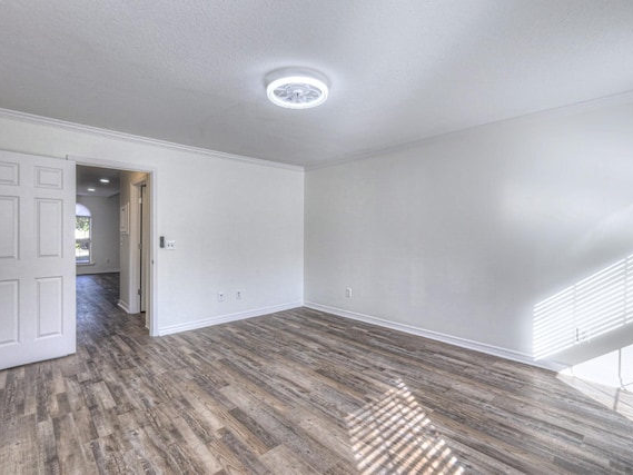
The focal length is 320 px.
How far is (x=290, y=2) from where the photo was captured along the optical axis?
61.5 inches

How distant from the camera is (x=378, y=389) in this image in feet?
8.54

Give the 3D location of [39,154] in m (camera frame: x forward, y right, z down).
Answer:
(3.18, -2.78, -0.84)

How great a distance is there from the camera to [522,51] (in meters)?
1.97

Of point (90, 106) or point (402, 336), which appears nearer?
point (90, 106)

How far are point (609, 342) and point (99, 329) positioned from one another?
559cm

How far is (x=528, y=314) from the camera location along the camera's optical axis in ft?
10.1

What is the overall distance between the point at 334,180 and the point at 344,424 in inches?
142

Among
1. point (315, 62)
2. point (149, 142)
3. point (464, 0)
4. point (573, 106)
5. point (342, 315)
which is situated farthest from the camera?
point (342, 315)

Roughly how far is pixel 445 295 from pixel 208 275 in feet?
10.2

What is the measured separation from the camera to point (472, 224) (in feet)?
11.4

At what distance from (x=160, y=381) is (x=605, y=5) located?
12.7 feet

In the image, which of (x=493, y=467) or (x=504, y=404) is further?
(x=504, y=404)

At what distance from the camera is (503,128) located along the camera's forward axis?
321cm

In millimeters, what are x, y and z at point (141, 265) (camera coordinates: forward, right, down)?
(4954, -2732, 435)

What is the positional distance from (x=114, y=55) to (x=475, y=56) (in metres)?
2.31

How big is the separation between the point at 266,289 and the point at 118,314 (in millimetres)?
2355

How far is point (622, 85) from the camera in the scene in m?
2.41

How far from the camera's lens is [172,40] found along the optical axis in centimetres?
186

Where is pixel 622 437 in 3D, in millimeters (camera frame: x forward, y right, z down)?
(1986, 1939, 1268)

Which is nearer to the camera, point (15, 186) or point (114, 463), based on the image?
point (114, 463)

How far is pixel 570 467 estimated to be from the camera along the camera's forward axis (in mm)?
1730

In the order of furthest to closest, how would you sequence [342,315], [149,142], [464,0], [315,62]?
[342,315], [149,142], [315,62], [464,0]
